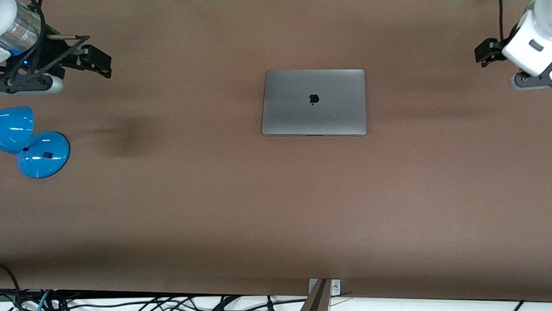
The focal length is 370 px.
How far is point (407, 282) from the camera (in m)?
0.963
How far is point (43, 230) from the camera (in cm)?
100.7
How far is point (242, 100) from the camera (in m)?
1.130
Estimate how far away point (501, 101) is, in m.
1.125
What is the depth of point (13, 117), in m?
0.824
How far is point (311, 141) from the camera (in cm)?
108.6
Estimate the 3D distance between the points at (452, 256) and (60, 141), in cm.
115.8
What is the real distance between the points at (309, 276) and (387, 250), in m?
0.218
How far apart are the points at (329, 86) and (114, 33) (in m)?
0.730
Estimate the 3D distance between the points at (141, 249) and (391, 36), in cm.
95.8
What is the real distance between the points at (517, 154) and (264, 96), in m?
0.760
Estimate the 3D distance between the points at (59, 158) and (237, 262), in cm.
60.2
